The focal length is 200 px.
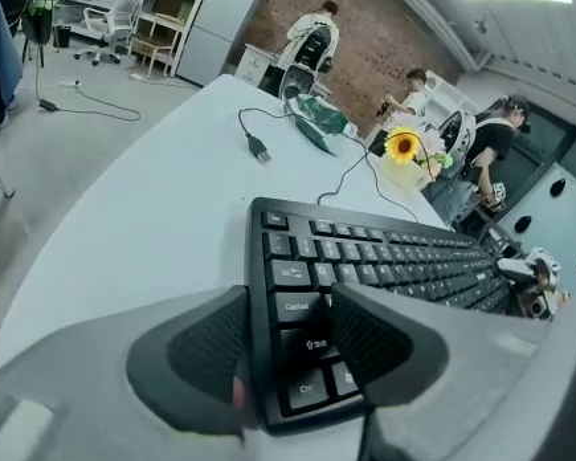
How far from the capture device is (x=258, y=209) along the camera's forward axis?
149 millimetres

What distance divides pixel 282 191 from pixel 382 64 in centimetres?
345.7

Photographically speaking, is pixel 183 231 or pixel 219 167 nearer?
pixel 183 231

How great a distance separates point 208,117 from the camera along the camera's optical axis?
0.747ft

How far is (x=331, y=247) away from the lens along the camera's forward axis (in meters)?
0.147

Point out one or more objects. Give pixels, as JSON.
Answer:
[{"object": "keyboard", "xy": [404, 256]}]

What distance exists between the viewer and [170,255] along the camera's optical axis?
11.5 cm

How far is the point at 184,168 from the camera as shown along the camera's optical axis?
160 mm

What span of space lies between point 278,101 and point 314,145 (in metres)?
0.194

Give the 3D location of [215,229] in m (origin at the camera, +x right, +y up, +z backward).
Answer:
(-0.053, -0.001, -0.143)

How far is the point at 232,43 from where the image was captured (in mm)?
1603

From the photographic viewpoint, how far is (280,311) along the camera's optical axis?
0.354ft

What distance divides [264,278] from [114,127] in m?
1.668

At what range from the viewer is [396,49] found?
2.005 meters

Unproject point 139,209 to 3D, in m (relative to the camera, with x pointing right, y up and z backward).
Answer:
(-0.100, 0.010, -0.118)

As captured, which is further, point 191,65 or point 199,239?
point 191,65

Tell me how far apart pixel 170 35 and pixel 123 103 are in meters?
1.490

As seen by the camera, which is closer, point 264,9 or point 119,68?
point 119,68
